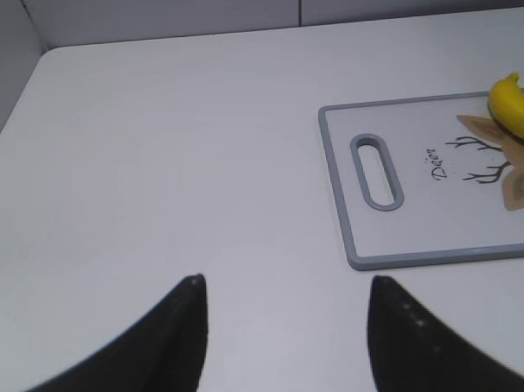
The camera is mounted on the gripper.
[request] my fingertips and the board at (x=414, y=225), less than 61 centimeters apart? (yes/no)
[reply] yes
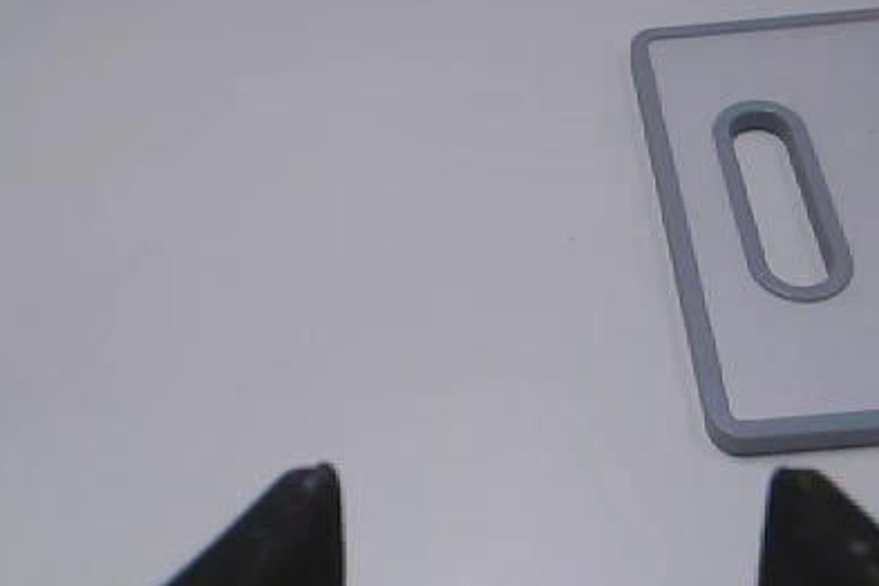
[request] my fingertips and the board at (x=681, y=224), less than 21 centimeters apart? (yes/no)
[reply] no
